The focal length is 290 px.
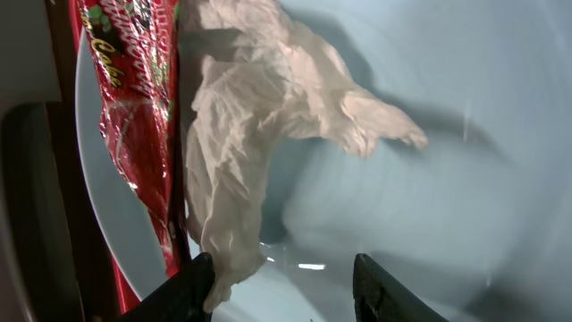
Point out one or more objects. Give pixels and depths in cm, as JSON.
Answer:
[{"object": "crumpled white napkin", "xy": [242, 134], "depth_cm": 9.1}, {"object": "red snack wrapper", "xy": [135, 99], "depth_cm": 10.2}]

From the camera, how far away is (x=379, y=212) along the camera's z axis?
0.10 metres

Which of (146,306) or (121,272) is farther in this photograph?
(121,272)

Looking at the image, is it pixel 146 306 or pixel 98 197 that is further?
pixel 98 197

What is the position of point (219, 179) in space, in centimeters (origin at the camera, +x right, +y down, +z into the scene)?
(-2.0, 0.6, 9.3)

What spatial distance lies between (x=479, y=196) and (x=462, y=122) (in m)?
0.02

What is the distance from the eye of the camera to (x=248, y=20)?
3.66 inches

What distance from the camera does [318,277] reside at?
112 millimetres

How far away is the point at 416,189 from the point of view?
92 mm

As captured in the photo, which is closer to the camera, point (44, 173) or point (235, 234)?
point (235, 234)

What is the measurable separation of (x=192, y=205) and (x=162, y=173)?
0.02 metres

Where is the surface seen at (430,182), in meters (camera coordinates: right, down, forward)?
(0.046, 0.007, 0.090)

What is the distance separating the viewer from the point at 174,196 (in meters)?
0.10

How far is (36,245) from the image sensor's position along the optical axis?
0.555ft

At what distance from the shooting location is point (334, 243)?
0.352 feet

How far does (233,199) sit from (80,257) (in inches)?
6.33

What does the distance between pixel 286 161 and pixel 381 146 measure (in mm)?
35

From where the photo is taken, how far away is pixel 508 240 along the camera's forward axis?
0.08 m
